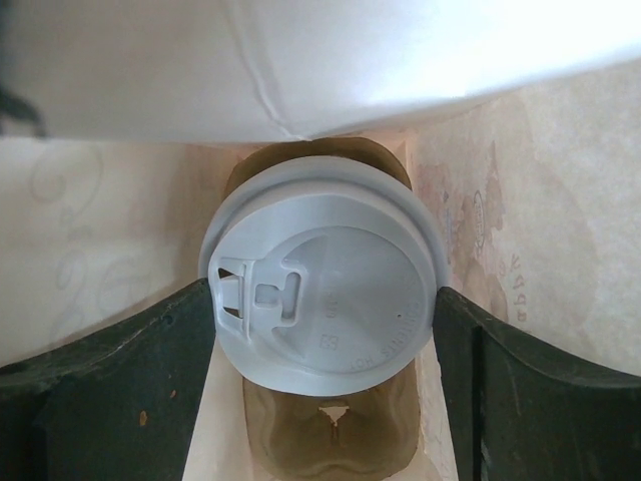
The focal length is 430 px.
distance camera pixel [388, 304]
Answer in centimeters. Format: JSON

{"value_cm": 14}

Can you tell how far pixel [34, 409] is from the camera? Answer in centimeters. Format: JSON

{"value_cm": 6}

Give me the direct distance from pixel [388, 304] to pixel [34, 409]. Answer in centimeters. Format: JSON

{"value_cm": 10}

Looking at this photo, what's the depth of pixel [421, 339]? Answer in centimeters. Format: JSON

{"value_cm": 14}

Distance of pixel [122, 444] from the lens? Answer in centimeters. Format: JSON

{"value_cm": 9}

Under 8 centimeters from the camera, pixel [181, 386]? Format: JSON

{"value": false}

